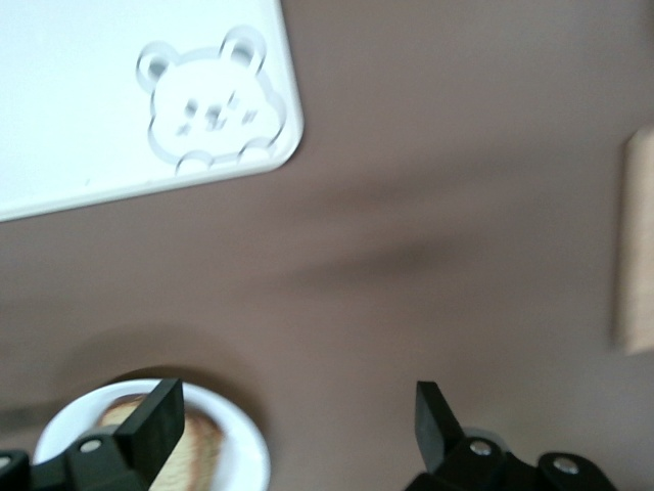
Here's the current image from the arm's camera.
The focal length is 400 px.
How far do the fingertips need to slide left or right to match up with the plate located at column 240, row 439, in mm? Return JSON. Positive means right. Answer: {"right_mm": -79}
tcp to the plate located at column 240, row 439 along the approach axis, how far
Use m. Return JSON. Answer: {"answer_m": 0.225}
